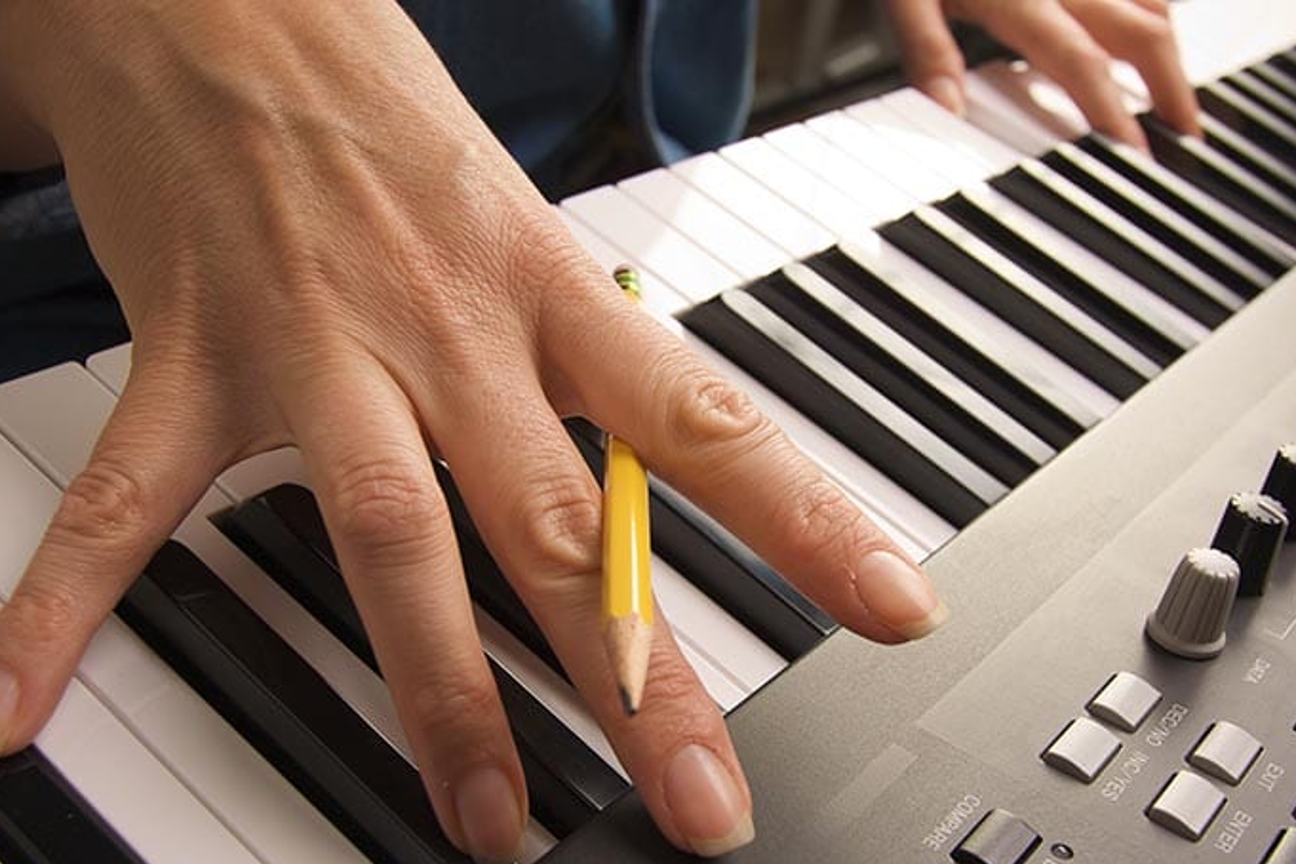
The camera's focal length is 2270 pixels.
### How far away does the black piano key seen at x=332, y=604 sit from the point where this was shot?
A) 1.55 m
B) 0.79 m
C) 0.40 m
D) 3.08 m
C) 0.40 m

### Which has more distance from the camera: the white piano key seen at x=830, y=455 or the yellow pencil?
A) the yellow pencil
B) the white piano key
B) the white piano key

